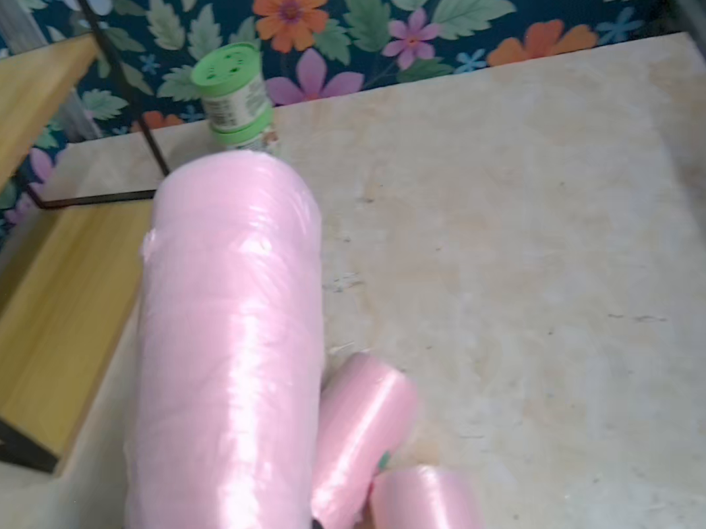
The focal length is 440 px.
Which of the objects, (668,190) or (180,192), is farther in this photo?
(668,190)

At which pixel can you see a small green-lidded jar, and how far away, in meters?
[236,97], 0.414 meters

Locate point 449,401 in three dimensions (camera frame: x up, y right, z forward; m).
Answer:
(-0.084, 0.058, 0.312)

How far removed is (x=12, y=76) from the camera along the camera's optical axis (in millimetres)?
332

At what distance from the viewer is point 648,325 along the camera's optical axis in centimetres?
33.6

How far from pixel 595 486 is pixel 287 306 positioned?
249 millimetres

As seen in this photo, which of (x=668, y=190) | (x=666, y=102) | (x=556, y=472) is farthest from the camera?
(x=666, y=102)

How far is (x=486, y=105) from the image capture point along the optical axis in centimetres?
50.7

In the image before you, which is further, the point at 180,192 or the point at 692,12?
the point at 692,12

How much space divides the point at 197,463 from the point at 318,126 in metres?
0.492

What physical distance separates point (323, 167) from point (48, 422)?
0.351 metres

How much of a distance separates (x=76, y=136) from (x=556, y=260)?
663 mm

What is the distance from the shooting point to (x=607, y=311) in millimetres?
346

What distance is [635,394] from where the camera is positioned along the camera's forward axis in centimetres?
30.9

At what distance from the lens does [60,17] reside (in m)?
0.541

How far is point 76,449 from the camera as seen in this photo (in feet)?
0.997

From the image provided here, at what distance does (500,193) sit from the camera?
0.425 metres

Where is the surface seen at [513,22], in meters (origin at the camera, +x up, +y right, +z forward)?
(0.247, 0.162, 0.569)
